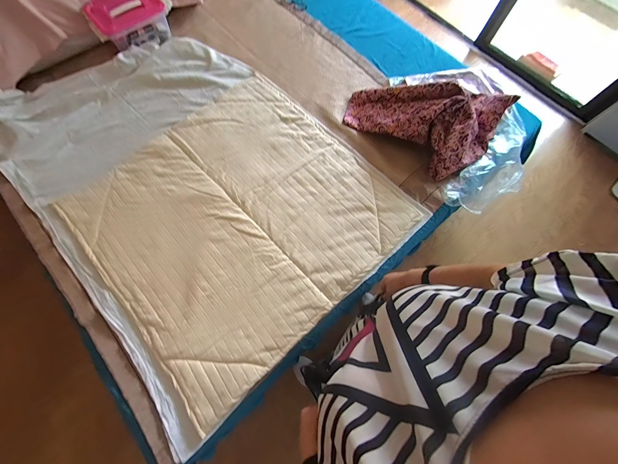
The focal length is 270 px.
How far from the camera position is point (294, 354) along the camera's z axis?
2.635 ft

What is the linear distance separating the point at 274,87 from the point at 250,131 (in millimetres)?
257

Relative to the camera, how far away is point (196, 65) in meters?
1.164

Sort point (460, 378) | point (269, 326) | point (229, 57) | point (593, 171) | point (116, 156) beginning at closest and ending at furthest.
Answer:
point (460, 378) < point (269, 326) < point (116, 156) < point (229, 57) < point (593, 171)

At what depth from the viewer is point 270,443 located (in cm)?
132.3

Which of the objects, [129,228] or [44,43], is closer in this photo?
[129,228]

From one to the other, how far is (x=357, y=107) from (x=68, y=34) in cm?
124.8

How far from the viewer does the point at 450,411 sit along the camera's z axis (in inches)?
7.50

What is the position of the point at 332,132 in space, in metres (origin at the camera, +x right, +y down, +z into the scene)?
(0.093, -0.397, 1.070)

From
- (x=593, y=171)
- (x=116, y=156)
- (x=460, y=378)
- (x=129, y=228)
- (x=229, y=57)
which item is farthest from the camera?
(x=593, y=171)

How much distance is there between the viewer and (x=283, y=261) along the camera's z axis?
861 millimetres

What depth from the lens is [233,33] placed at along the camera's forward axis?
128.7 cm

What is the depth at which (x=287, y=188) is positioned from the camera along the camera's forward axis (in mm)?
964

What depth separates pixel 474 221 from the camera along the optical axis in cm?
161.4

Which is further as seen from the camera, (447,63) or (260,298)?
(447,63)

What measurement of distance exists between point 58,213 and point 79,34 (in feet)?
2.684

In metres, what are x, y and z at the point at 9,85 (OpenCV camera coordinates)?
(-1.218, -0.593, 1.085)

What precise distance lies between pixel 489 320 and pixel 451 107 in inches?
36.60

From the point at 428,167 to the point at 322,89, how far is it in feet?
1.875

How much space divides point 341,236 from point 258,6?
1267 mm

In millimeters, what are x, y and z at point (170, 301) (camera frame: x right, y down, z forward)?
(-421, 212, 814)

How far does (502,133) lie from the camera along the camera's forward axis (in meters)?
1.105
